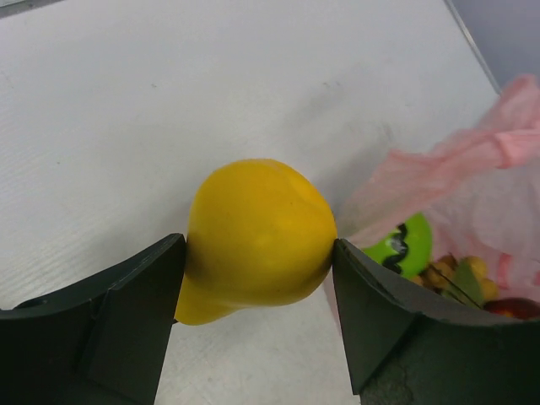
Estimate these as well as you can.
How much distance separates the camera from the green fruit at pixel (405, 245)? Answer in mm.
269 millimeters
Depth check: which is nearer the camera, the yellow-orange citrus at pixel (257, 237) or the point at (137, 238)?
the yellow-orange citrus at pixel (257, 237)
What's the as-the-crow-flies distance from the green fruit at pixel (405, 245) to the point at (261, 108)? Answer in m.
0.178 meters
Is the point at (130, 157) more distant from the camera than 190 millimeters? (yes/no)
yes
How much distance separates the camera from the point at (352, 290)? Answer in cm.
10.9 centimeters
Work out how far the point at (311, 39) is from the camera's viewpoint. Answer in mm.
353 millimeters
